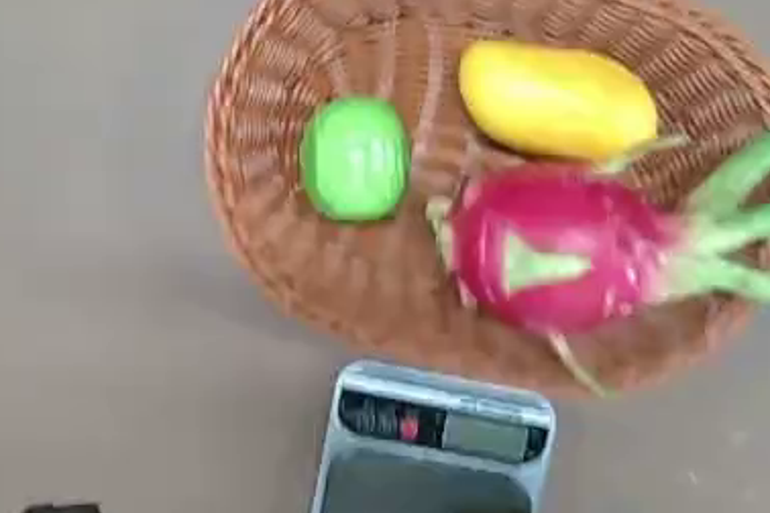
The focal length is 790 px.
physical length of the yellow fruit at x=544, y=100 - 11.3 centimeters
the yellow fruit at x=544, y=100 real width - 6.1 centimeters
